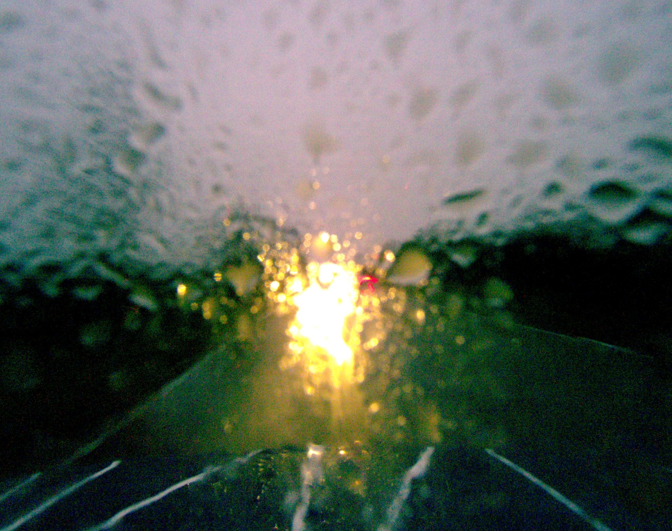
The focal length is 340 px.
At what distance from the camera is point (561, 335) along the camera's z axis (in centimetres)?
866

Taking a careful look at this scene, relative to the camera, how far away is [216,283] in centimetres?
2067

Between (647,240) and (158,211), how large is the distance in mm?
16948

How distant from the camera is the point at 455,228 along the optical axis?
35.2 metres

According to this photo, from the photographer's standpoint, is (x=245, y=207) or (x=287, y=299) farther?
(x=245, y=207)

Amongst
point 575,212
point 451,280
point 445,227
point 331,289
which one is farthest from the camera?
point 445,227

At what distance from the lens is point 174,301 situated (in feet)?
55.8

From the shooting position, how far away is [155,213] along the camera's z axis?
1177 cm

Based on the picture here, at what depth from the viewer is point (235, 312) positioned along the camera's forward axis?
47.4 ft

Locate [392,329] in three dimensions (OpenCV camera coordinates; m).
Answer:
(1.68, 1.96, 10.26)

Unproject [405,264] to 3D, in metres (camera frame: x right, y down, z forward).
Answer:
(8.35, -0.07, 41.49)

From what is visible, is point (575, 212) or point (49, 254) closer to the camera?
point (49, 254)

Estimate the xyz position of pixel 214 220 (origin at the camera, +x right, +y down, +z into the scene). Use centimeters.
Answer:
(-970, -353, 2634)

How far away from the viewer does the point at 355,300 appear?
2115 cm

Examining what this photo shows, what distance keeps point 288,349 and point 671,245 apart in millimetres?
11920

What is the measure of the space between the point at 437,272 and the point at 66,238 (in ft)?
87.5

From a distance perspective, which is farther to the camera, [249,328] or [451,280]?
[451,280]

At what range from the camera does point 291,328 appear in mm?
10513

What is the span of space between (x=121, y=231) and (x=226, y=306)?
8.32 meters

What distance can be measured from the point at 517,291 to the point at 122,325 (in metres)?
17.0

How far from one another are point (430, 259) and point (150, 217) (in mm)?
28699

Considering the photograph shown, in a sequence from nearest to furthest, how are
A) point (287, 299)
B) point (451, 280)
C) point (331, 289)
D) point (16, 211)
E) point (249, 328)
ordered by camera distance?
1. point (16, 211)
2. point (249, 328)
3. point (331, 289)
4. point (287, 299)
5. point (451, 280)

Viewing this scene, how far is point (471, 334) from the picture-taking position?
919 centimetres
